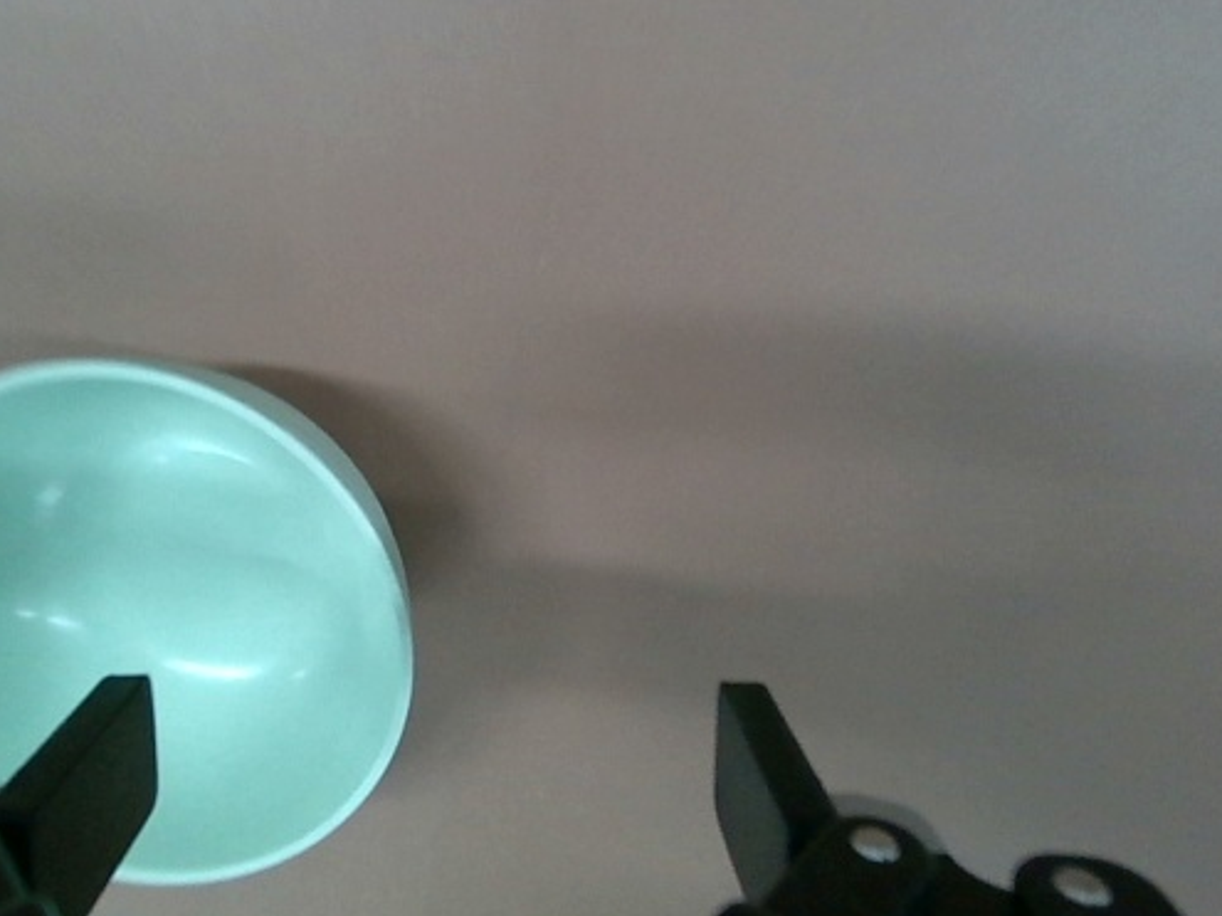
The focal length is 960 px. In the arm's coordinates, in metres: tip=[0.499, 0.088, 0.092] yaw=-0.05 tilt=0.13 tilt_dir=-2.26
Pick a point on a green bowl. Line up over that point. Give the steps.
Green bowl: pixel (127, 618)
Going straight down, the gripper lands at: (492, 491)
Error right in the image ≈ -0.105 m
Error up in the image ≈ -0.037 m
Image right, in the arm's axes = (cos(yaw), sin(yaw)) = (cos(-0.05), sin(-0.05)) = (0.999, -0.050)
Image up, in the arm's axes = (-sin(yaw), cos(yaw)) = (0.050, 0.999)
Move = error right × image right + error up × image up = -0.105 × (0.999, -0.050) + (-0.037) × (0.050, 0.999) = (-0.107, -0.032) m
Goal = tip + move = (0.499, 0.088) + (-0.107, -0.032) = (0.392, 0.056) m
Length of the move = √((-0.107)² + (-0.032)²) = 0.112 m
Lined up before moving (within 0.02 m)? 0.112 ≥ 0.02, so no
